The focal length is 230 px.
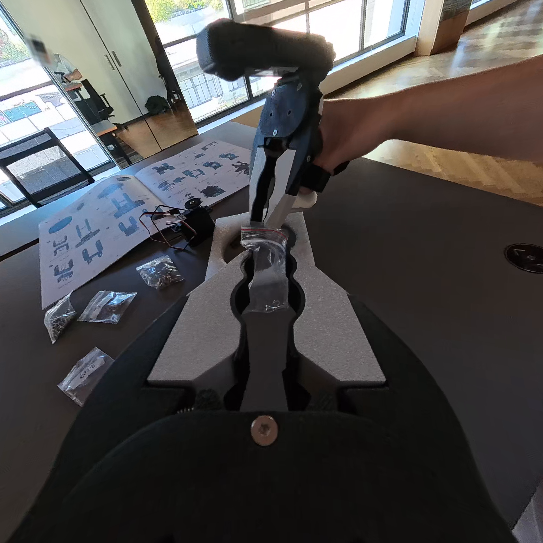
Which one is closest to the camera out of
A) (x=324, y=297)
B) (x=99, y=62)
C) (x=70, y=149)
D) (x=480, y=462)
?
(x=324, y=297)

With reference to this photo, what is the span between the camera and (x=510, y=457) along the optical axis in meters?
0.124

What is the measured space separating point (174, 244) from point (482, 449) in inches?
13.55

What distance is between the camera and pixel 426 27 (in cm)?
411.4

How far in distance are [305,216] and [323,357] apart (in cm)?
25.0

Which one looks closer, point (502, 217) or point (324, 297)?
point (324, 297)

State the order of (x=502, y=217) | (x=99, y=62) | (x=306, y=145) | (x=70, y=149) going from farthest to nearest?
(x=70, y=149)
(x=99, y=62)
(x=502, y=217)
(x=306, y=145)

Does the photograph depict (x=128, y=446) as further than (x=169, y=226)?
No

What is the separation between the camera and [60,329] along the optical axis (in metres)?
0.251

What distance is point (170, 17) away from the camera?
2.513 meters

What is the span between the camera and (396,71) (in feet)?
13.290

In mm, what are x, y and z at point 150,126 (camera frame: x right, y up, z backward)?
(-1272, 1526, -2403)

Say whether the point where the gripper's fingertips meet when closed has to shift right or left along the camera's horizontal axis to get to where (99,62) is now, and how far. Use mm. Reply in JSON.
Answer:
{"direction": "left", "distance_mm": 1483}

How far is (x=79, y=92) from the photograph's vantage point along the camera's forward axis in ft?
6.563

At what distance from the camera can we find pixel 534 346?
0.155 m

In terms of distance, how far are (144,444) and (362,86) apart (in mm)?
5264

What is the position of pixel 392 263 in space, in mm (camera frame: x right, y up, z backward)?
(118, 8, -222)

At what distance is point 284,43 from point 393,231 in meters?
0.196

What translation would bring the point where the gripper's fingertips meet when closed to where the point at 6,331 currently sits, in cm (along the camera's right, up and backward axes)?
(-31.6, -8.6, -12.0)

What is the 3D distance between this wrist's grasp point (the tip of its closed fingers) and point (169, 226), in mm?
242

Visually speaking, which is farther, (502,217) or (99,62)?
(99,62)

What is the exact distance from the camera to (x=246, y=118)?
3.263 meters

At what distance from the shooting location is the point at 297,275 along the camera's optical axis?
10.7cm

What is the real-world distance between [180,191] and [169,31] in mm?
3485

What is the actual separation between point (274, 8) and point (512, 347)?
14.960 feet

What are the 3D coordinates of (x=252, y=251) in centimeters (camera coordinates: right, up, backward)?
(-1.1, 1.1, -12.6)

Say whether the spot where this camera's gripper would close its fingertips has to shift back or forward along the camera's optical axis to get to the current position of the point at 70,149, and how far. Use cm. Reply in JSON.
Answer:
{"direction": "forward", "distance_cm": 247.1}
